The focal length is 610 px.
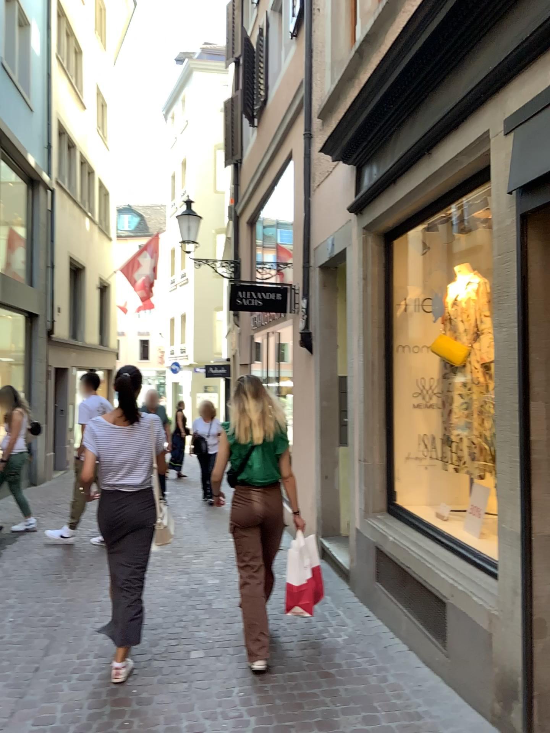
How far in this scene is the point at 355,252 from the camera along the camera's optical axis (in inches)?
175

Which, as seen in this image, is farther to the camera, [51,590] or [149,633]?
[51,590]

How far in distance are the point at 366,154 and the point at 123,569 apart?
9.85 ft

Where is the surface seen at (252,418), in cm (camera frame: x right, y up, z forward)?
(-14, -31, 353)

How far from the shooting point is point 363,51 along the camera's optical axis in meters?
3.60

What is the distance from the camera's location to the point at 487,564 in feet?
9.92

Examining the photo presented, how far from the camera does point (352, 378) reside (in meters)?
4.51

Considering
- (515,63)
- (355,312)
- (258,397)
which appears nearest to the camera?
(515,63)

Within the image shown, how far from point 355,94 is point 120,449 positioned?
2518 millimetres

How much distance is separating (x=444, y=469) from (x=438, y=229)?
167 cm

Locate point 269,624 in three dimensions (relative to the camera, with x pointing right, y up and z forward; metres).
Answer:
(-0.05, -1.70, 4.00)

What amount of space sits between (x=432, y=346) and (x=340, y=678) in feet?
7.05

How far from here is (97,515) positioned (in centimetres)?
342

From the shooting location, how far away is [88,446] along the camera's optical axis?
11.0 ft

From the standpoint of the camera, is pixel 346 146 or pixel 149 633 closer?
pixel 149 633

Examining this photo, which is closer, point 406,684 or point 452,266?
point 406,684

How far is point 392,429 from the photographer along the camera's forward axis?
15.0 feet

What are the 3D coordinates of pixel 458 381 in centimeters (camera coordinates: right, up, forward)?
(116, -10, 389)

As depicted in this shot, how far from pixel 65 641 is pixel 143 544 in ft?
3.25

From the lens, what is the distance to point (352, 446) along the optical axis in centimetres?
454

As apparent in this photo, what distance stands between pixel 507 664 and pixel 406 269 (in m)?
2.76

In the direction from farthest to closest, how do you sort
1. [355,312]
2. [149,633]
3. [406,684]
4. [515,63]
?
[355,312] > [149,633] > [406,684] > [515,63]

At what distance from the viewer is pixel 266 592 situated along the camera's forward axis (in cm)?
377
